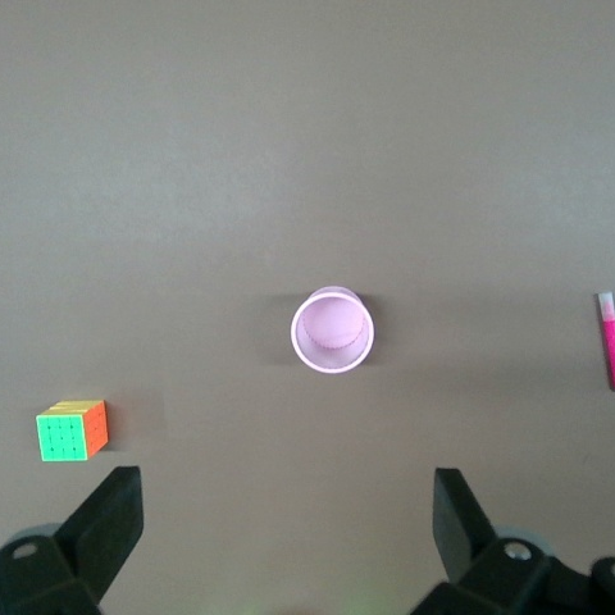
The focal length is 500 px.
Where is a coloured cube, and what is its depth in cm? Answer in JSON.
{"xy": [72, 428], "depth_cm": 61.4}
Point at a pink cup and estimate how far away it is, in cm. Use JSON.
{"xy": [333, 332], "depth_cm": 63.6}
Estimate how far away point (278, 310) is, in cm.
64.1
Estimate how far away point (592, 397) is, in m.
0.64
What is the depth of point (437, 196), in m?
0.61
